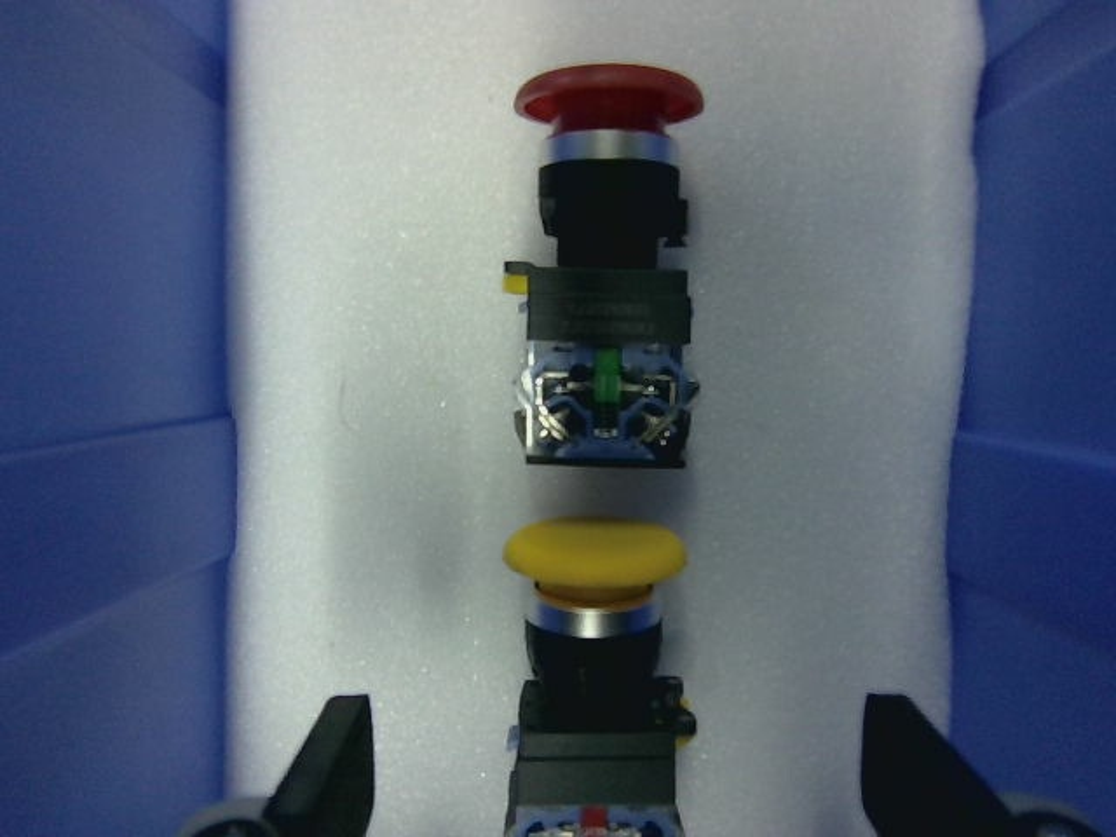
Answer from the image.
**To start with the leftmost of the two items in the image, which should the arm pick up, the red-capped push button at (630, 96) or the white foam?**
the white foam

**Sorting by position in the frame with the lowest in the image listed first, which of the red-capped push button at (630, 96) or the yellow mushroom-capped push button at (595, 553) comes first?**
the yellow mushroom-capped push button

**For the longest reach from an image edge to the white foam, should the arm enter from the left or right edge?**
right

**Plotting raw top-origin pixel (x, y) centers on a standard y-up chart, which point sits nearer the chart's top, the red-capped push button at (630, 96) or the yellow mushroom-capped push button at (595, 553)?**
the yellow mushroom-capped push button

